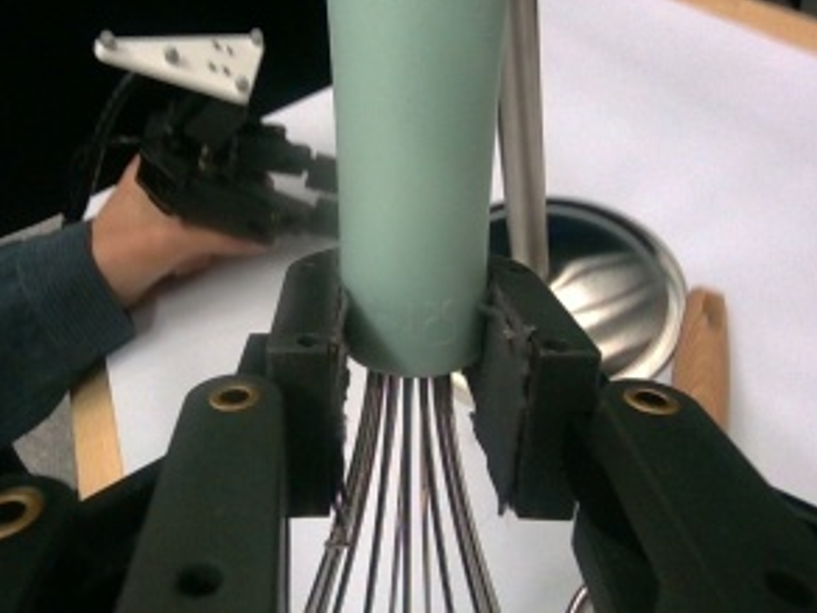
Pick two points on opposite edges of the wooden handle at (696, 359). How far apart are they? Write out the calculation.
Physical size ≈ 2.2 cm
Opposite edges: (675, 359), (728, 359)
Size in the image = 728 - 675 = 53 px
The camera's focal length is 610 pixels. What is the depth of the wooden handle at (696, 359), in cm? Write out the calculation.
Depth = focal length * physical size / size in the image = 610 * 2.2 / 53 = 25.3 cm
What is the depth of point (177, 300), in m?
0.40
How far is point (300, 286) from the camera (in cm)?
9.5
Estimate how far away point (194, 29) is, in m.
1.20
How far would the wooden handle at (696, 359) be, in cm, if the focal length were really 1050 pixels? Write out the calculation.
Depth = focal length * physical size / size in the image = 1050 * 2.2 / 53 = 43.6 cm
